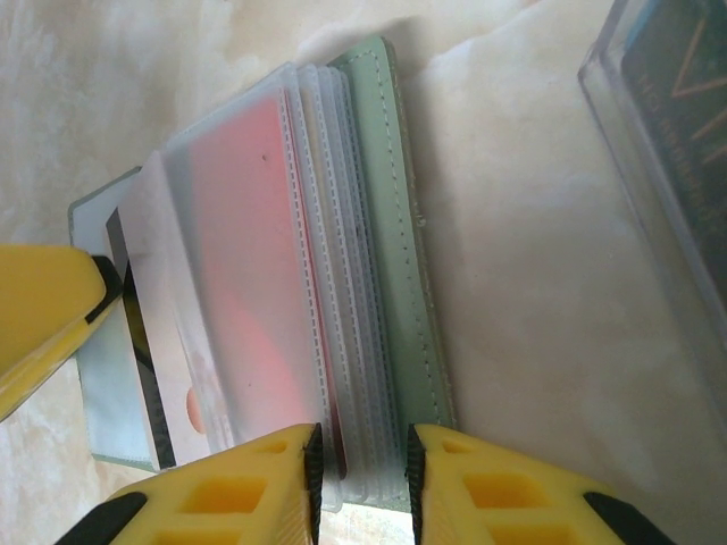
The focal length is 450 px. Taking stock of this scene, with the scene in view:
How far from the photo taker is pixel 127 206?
0.14 meters

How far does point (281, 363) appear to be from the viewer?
0.10m

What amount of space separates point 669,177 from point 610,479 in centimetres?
5.3

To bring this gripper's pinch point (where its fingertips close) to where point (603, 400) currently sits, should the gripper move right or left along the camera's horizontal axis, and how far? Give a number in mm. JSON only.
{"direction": "right", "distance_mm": 42}

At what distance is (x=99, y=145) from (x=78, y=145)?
0.059 feet

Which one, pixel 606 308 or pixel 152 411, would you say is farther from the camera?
pixel 152 411

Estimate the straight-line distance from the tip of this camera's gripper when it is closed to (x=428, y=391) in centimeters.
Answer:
1.7

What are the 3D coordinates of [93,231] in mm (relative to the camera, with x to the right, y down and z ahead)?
(-98, -17, 161)

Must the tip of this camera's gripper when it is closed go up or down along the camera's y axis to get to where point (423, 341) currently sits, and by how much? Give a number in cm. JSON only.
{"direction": "up", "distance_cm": 2.2}

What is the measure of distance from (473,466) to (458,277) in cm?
3.8

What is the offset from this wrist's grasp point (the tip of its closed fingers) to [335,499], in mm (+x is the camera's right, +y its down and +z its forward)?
(-6, 11, 0)

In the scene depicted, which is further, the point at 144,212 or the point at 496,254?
the point at 144,212

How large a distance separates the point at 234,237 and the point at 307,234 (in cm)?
2.2

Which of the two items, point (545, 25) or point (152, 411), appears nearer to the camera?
point (545, 25)

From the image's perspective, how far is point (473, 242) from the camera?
92mm

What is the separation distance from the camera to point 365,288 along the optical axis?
94mm

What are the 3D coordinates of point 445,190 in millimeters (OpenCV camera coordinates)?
(18, -19, 95)

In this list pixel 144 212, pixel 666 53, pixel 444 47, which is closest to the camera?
pixel 666 53

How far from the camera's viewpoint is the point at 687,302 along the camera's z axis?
0.236ft

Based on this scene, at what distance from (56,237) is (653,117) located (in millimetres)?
229

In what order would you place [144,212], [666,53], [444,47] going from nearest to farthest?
[666,53] < [444,47] < [144,212]

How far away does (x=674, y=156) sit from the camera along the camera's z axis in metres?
0.07

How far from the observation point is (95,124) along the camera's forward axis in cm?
18.1

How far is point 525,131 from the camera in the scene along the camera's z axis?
0.282 ft

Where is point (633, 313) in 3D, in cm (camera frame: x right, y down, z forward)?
(4.6, 0.6, 7.6)

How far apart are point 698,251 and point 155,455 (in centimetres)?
14.7

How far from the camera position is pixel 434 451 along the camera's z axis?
0.08 meters
